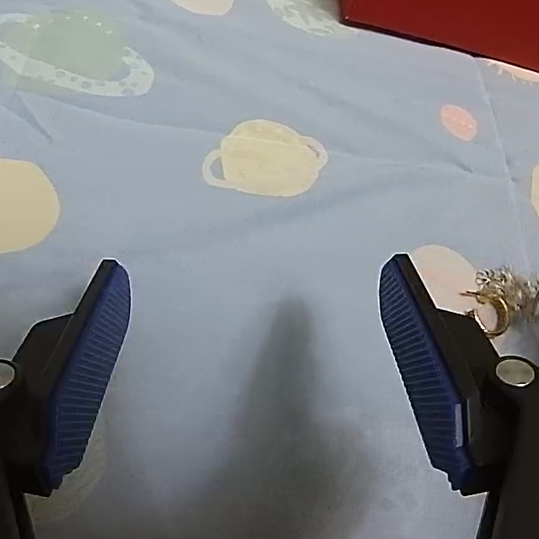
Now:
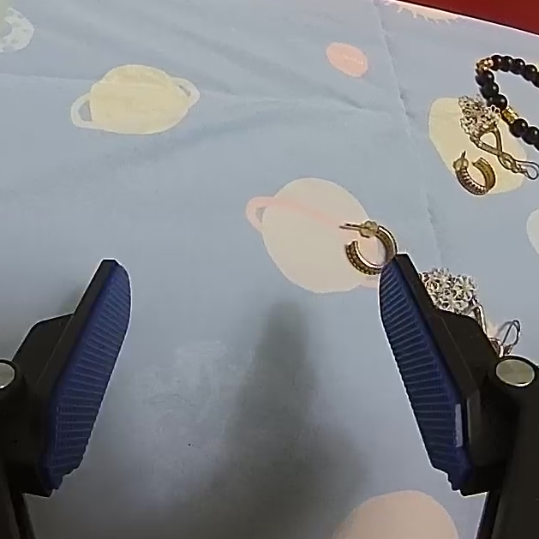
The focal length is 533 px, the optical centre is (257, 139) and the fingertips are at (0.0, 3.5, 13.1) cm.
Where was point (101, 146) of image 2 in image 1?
[236, 208]
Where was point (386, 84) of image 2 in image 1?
[492, 148]
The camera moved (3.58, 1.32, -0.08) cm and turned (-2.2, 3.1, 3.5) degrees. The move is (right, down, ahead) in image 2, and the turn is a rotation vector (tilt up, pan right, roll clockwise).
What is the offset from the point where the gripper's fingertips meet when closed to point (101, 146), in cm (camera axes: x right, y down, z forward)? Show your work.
In image 1: (236, 208)
Lens distortion: small
With the camera's turn undone = (236, 208) rotated by (2.2, -3.1, -3.5) degrees = (211, 190)
Disparity in x = 211 - 101 = 110 px
Pixels from centre = 211 - 257 = -46 px
Depth = (focal length * move right - pixels from centre * move ahead) / disparity = (533 * 3.58 - (-46) * (-0.08)) / 110 = (1908.14 - 3.68) / 110 = 1904.46 / 110 = 17.3 cm
Right of the camera: about -5.3 cm
Down from the camera: about 0.3 cm
From the fingertips = (right, down, depth) - fingertips = (-5.3, 0.3, 17.3) - (0.0, 3.5, 13.1) = (-5.3, -3.2, 4.2) cm
Between the fingers? no
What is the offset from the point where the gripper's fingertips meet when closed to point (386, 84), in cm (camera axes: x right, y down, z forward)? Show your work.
In image 1: (492, 148)
Lens distortion: too large to triangulate
Depth: about 22.3 cm
Right of the camera = (x - centre x) * depth / focal length = (386 - 257) * 22.3 / 533 = 5.4 cm
Down from the camera = (y - centre y) * depth / focal length = (84 - 139) * 22.3 / 533 = -2.3 cm
From the fingertips = (right, down, depth) - fingertips = (5.4, -2.3, 22.3) - (0.0, 3.5, 13.1) = (5.4, -5.8, 9.2) cm
Between the fingers? no
